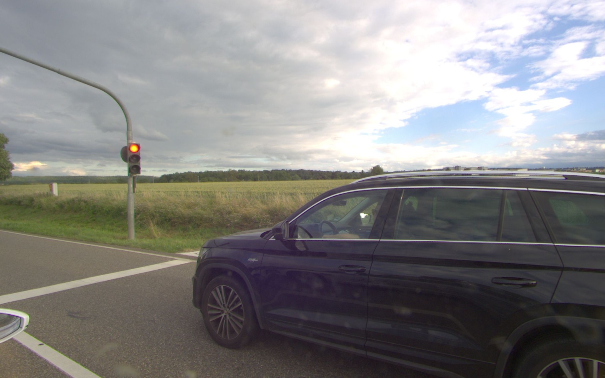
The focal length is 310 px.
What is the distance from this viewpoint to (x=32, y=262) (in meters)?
7.20

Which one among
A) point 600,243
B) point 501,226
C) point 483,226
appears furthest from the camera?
point 501,226

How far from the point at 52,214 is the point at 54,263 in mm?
19481

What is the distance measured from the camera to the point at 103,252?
28.2ft

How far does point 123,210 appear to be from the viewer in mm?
18103

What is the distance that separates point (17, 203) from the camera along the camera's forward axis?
91.3 ft

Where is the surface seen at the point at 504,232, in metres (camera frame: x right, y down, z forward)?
(1.30, 0.23, 1.99)

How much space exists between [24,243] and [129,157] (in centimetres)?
412

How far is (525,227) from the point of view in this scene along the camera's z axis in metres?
2.02

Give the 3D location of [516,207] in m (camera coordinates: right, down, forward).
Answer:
(1.45, 0.08, 2.10)

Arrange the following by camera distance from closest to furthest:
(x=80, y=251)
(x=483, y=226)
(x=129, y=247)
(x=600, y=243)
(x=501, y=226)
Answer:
(x=600, y=243) → (x=483, y=226) → (x=501, y=226) → (x=80, y=251) → (x=129, y=247)

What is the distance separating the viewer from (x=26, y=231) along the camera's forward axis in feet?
44.7

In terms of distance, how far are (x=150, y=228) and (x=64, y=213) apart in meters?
11.5

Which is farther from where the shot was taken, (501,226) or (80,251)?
(80,251)

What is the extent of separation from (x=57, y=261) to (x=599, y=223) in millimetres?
9296

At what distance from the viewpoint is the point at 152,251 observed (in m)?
8.55

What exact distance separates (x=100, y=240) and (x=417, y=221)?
11.5 meters

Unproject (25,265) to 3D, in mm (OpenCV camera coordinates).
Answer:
(-6162, 1510, 6882)

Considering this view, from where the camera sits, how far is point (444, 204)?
7.39 ft

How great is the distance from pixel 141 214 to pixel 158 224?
65.2 inches

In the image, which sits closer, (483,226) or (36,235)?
(483,226)

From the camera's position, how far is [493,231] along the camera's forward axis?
2055 millimetres

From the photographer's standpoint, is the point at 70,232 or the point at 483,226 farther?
the point at 70,232
